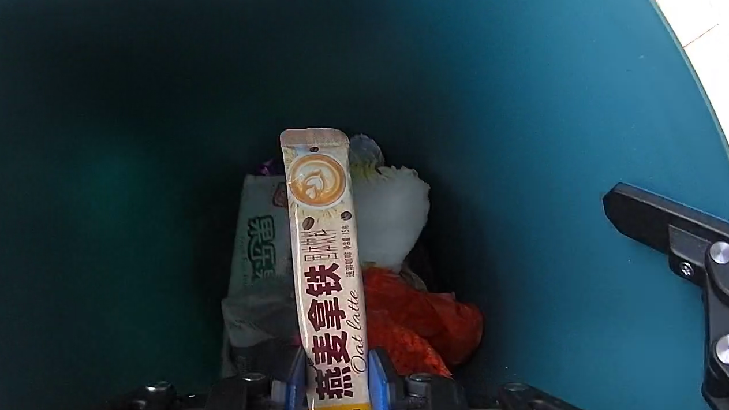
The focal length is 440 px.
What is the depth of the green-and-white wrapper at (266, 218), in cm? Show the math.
Physical size ≈ 8.0 cm
Edges: (259, 281), (271, 175)
Size in pixels = sqrt((271 - 259)^2 + (281 - 175)^2) = 107 px
Depth = focal length * physical size / size in pixels = 440 * 8.0 / 107 = 32.9 cm
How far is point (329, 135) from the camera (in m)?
0.158
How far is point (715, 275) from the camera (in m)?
0.084
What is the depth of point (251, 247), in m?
0.324
